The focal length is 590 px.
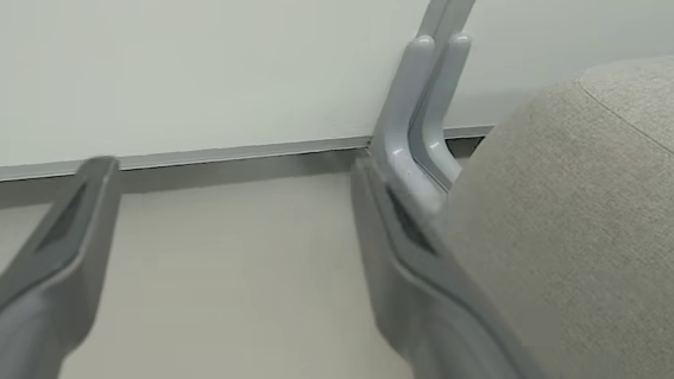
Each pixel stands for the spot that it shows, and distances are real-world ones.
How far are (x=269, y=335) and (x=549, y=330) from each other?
0.861 feet

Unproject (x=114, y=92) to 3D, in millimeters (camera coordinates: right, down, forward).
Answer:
(-230, -102, 574)

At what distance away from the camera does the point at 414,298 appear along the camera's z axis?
8.2 cm

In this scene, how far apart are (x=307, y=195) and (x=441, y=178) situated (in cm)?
18.2

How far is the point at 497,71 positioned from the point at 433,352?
33.64 inches

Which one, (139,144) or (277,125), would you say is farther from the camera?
(277,125)

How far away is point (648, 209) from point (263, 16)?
0.384m

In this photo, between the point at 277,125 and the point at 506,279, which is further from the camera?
the point at 277,125

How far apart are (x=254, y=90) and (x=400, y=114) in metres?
0.221

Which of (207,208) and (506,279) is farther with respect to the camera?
(207,208)

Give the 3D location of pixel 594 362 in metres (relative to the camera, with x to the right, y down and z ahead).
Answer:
(0.189, 0.128, 0.484)

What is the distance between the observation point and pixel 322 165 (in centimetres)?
87.3

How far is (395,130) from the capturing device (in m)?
0.812

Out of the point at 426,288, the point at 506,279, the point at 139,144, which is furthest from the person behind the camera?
the point at 139,144

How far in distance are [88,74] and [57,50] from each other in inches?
1.61

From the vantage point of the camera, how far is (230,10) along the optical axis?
583mm

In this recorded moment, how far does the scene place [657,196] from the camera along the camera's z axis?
45.4 centimetres

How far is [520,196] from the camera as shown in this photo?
0.529 m

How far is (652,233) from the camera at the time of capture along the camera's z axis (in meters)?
0.451

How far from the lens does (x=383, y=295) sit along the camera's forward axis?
90 millimetres

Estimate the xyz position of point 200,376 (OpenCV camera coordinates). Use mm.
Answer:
(-130, 180, 557)

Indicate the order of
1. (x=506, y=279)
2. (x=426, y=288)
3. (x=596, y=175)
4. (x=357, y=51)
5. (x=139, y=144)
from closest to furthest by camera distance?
1. (x=426, y=288)
2. (x=596, y=175)
3. (x=506, y=279)
4. (x=139, y=144)
5. (x=357, y=51)

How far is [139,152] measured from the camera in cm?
64.2
